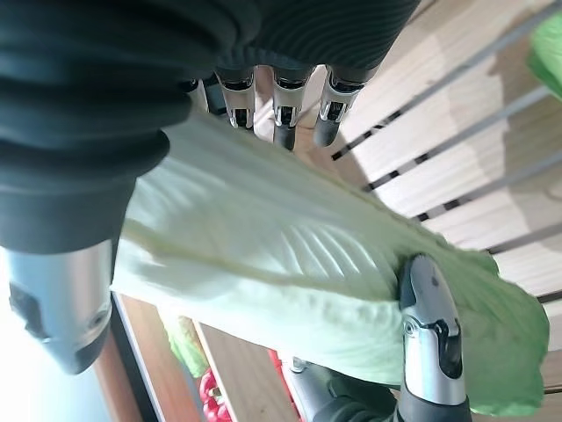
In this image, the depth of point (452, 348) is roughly 3.6 in.
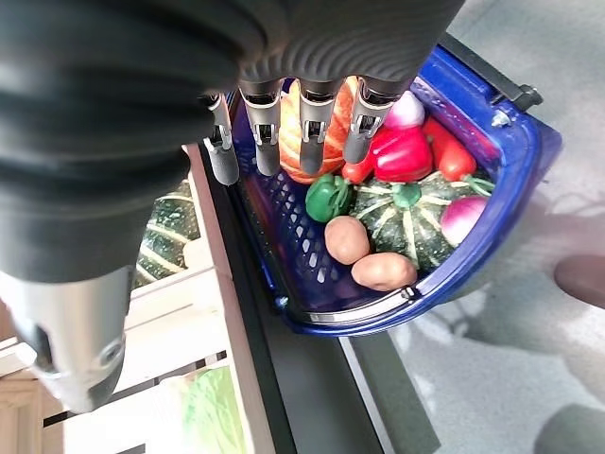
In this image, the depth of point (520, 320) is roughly 22.1 in.
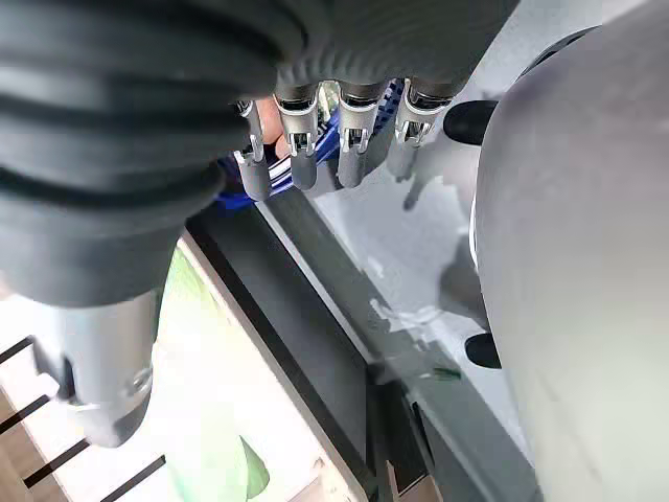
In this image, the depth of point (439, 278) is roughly 28.2 in.
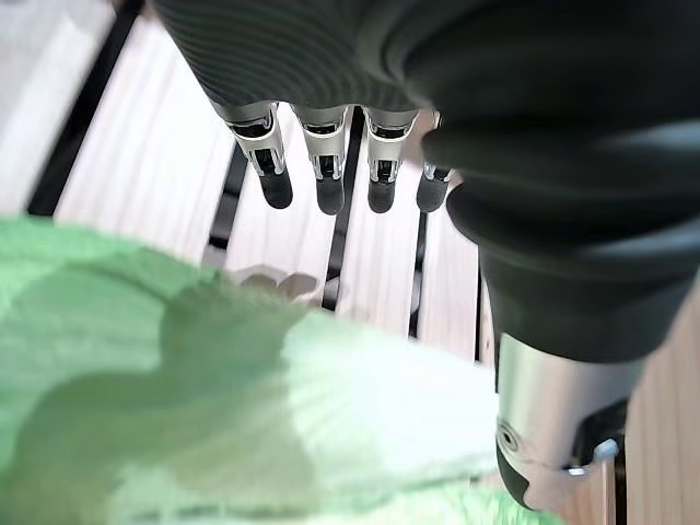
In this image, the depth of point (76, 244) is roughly 6.8 in.
